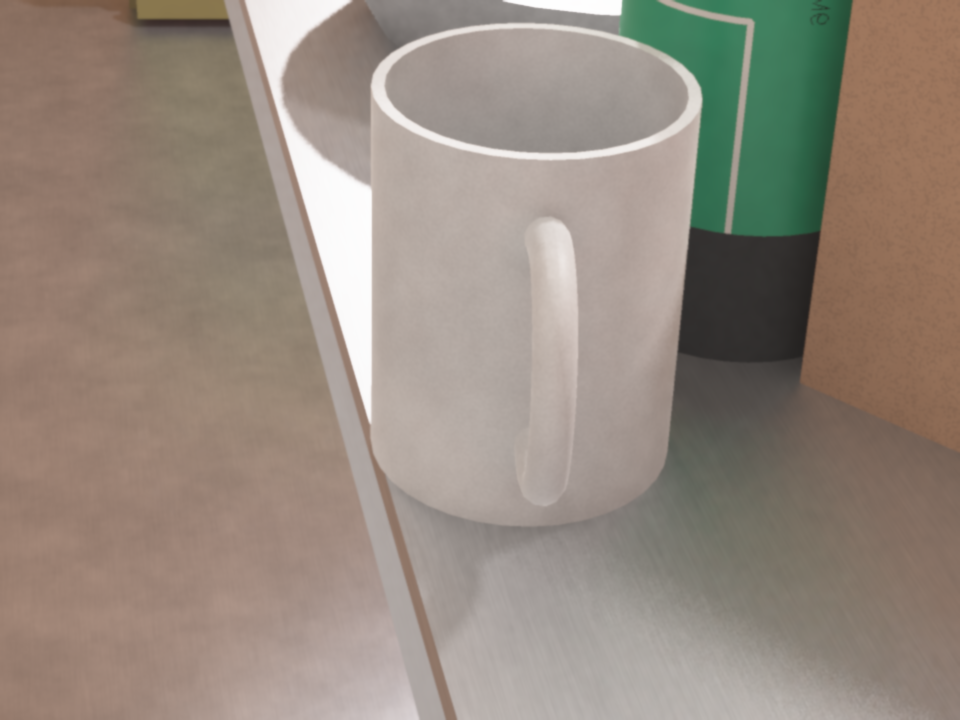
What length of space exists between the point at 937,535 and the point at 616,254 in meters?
0.111

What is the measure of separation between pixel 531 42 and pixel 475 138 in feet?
0.095

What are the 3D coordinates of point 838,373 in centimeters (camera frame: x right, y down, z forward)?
(9.7, 0.4, 52.6)

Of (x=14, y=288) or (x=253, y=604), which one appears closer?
(x=253, y=604)

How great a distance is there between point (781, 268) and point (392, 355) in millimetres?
120

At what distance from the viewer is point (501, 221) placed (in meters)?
0.433

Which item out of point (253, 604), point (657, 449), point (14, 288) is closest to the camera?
point (657, 449)

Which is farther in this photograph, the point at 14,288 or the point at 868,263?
the point at 14,288

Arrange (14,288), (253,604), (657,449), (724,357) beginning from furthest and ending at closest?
1. (14,288)
2. (253,604)
3. (724,357)
4. (657,449)

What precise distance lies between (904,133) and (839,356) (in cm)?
6.9

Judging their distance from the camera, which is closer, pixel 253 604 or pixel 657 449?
pixel 657 449

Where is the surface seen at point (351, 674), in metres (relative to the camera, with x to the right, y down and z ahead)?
(-0.094, 0.231, 1.432)

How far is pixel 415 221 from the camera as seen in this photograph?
17.51 inches

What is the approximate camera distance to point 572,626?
1.459 feet

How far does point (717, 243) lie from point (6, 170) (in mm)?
1690

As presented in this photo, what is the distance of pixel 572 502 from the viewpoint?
0.475 meters

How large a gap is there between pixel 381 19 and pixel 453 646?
34.2 cm

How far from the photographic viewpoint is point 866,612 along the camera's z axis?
0.452 meters

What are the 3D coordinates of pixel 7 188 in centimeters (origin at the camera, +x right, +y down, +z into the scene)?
(-50.1, -18.2, 207.0)

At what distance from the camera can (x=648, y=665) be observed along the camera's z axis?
434 millimetres

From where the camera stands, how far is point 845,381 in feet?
1.724

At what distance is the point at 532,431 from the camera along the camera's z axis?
421 mm

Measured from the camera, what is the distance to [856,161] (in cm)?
49.5
